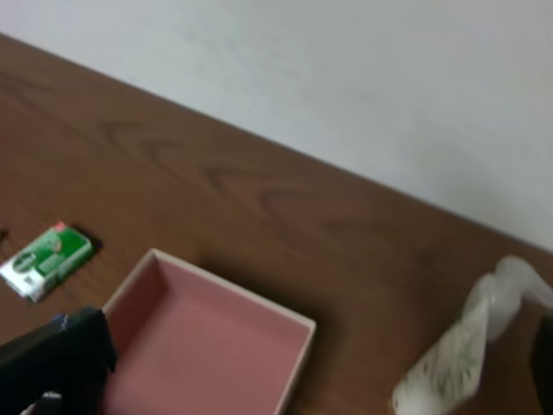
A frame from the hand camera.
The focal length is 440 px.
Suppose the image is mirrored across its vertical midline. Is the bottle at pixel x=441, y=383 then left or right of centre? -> Left
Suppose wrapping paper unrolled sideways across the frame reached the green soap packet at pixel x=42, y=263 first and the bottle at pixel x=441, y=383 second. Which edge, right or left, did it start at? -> Left
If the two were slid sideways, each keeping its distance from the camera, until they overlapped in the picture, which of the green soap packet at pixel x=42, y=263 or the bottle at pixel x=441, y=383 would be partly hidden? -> The green soap packet
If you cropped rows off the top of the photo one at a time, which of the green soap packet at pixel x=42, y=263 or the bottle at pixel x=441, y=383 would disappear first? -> The green soap packet
